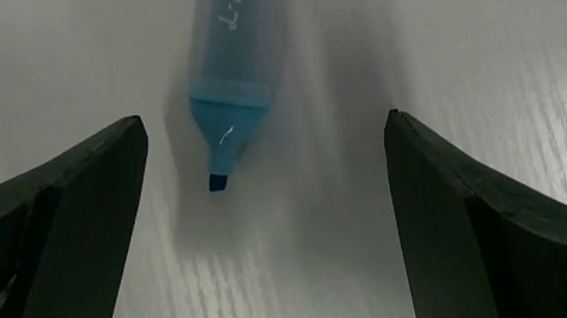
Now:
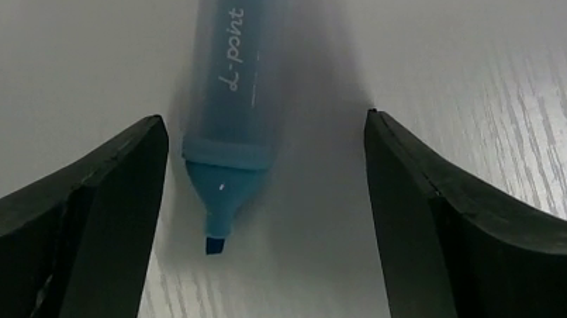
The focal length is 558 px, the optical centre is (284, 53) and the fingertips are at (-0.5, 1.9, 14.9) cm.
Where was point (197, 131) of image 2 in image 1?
[199, 71]
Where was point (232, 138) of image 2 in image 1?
[233, 76]
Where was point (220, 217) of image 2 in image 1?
[222, 153]
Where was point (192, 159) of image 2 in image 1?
[194, 97]
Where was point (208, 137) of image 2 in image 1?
[209, 75]
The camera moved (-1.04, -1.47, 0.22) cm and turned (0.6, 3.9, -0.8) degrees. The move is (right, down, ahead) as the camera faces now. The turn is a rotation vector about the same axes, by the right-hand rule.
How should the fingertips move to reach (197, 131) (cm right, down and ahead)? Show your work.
In image 1: (199, 71)
Lens distortion: small
Corrected for the turn = (199, 71) rotated by (-0.6, -3.9, 0.8) degrees = (159, 76)
Shift in y = 76 - 131 = -55 px
Pixels from centre = 76 - 53 = 23 px
Depth = (focal length * move down - pixels from centre * move ahead) / shift = (558 * (-1.47) - 23 * 0.22) / (-55) = (-820.26 - 5.06) / (-55) = -825.32 / (-55) = 15.0 cm
Right of the camera = (x - centre x) * depth / focal length = (197 - 284) * 15.0 / 558 = -2.3 cm
Down from the camera = (y - centre y) * depth / focal length = (131 - 53) * 15.0 / 558 = 2.1 cm
From the fingertips = (right, down, depth) - fingertips = (-2.3, 2.1, 15.0) - (-0.5, 1.9, 14.9) = (-1.8, 0.2, 0.1) cm
Between the fingers? yes
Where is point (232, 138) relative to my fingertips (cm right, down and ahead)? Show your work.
In image 1: (233, 76)
Lens distortion: small
Corrected for the turn = (233, 76) rotated by (-0.6, -3.9, 0.8) degrees = (194, 81)
Shift in y = 81 - 138 = -57 px
Pixels from centre = 81 - 53 = 28 px
Depth = (focal length * move down - pixels from centre * move ahead) / shift = (558 * (-1.47) - 28 * 0.22) / (-57) = (-820.26 - 6.16) / (-57) = -826.42 / (-57) = 14.5 cm
Right of the camera = (x - centre x) * depth / focal length = (232 - 284) * 14.5 / 558 = -1.4 cm
Down from the camera = (y - centre y) * depth / focal length = (138 - 53) * 14.5 / 558 = 2.2 cm
From the fingertips = (right, down, depth) - fingertips = (-1.4, 2.2, 14.5) - (-0.5, 1.9, 14.9) = (-0.9, 0.3, -0.4) cm
Between the fingers? yes
